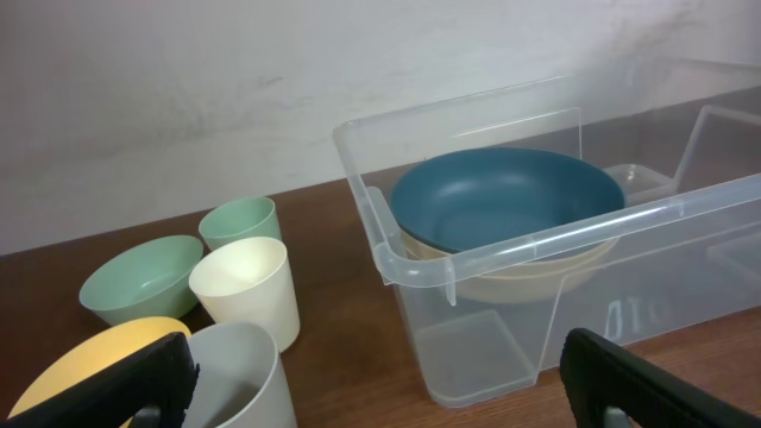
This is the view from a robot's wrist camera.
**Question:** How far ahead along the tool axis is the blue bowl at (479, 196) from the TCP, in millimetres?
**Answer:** 326 mm.

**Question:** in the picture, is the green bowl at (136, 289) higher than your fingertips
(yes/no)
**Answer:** Yes.

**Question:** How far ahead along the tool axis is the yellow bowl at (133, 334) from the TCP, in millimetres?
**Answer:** 168 mm.

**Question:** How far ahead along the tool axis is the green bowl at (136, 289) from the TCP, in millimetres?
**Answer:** 281 mm.

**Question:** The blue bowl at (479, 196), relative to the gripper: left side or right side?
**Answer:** It's right for the blue bowl at (479, 196).

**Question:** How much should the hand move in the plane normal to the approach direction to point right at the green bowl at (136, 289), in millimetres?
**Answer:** You'd move 278 mm left and 195 mm down.

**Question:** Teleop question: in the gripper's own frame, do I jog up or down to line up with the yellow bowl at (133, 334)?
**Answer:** Shift down.

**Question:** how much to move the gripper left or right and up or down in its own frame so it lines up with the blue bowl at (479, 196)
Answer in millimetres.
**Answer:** It's 109 mm right and 99 mm down in the gripper's frame.

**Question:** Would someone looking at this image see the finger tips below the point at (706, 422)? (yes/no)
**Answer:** No.

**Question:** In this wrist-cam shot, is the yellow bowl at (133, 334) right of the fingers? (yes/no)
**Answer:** No.

